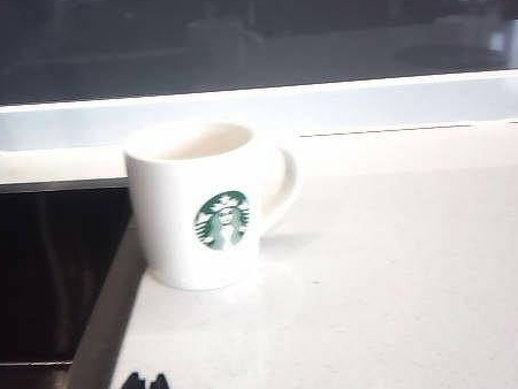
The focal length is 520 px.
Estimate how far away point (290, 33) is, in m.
0.57
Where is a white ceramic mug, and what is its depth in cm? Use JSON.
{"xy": [196, 176], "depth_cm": 29.5}
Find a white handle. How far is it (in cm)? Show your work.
Pixel: (288, 191)
Opposite edges: (276, 223), (292, 153)
Size in pixels = sqrt((292 - 276)**2 + (223 - 153)**2) = 72 px
True size ~ 5.0 cm
Distance from the camera = focal length * true size / size in pixels = 520 * 5.0 / 72 = 36.1 cm
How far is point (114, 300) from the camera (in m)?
0.32
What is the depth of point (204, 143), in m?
0.36
